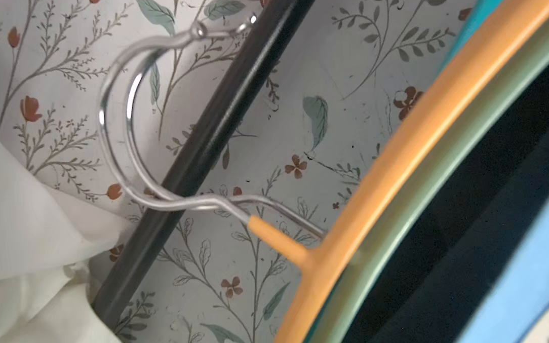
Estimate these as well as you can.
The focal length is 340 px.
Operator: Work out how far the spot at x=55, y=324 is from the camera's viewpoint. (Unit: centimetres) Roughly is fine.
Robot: approximately 18 cm
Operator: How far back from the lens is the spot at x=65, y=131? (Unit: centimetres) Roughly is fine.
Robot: approximately 21 cm
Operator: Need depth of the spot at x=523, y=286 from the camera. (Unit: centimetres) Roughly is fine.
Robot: approximately 8 cm
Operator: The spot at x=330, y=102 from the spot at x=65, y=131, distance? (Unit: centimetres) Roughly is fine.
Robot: approximately 17 cm
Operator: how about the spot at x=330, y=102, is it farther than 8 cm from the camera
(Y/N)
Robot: Y
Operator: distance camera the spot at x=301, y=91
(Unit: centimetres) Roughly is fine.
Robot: approximately 20 cm
